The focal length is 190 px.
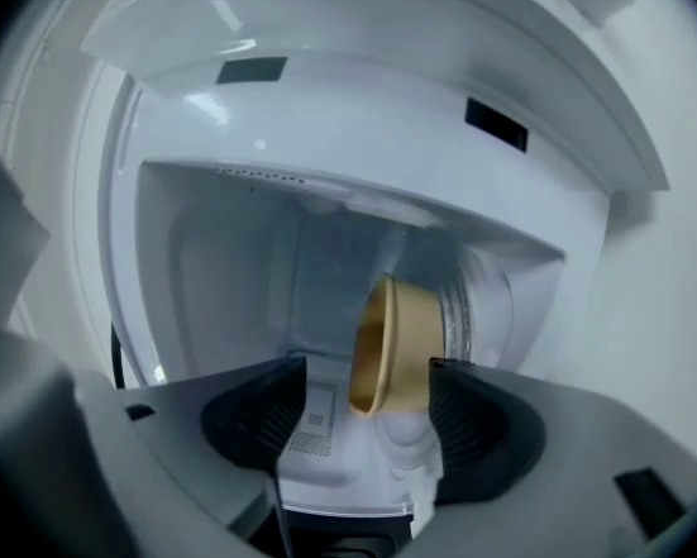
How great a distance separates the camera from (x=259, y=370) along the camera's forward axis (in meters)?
0.072

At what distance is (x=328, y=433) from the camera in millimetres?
274

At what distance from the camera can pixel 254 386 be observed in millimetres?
62

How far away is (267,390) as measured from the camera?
0.065 m

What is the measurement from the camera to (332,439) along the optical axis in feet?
0.868

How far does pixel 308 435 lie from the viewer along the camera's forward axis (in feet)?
0.871

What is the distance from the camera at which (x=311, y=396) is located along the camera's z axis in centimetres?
33.5

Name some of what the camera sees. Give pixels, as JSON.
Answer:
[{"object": "tan food container", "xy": [396, 346]}]
